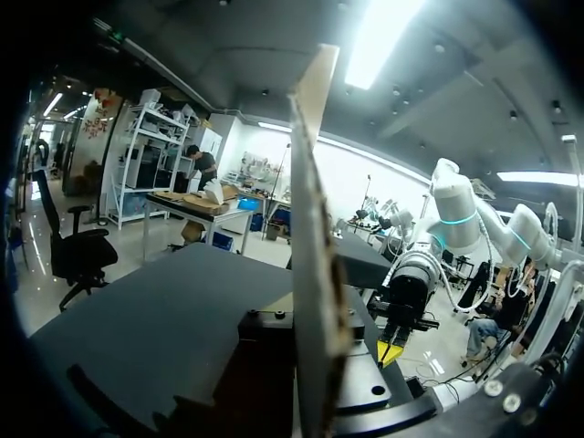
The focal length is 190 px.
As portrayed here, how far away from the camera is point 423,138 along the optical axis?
3.506 meters

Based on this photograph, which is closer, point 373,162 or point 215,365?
point 215,365

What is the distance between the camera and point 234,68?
2.613 metres

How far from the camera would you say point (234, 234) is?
3.524 meters

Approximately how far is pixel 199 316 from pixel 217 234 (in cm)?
197.9

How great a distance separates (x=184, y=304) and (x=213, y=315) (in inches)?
2.89

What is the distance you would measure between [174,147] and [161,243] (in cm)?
182.9

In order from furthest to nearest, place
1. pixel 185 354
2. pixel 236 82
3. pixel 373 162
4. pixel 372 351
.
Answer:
1. pixel 373 162
2. pixel 236 82
3. pixel 372 351
4. pixel 185 354

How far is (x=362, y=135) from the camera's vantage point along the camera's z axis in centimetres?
430.3

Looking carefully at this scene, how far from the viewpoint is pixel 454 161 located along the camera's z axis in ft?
12.084

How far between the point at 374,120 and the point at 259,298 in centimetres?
455.4

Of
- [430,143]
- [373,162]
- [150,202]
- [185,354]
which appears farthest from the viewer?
[373,162]

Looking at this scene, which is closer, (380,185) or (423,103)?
(423,103)

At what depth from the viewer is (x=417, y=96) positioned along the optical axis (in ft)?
6.467

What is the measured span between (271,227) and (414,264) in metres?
3.601

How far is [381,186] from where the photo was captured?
4824 millimetres

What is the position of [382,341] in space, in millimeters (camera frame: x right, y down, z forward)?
(133, 187, 247)

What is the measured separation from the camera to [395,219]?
1.358 meters

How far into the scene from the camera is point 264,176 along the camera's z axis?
15.515 ft

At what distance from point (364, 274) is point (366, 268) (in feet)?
0.133

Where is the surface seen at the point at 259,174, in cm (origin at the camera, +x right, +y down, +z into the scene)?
(-103.9, -130.6, 471.9)

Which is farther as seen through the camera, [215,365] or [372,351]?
[372,351]

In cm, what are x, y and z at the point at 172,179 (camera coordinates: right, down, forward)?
(-226.5, -82.2, 277.1)
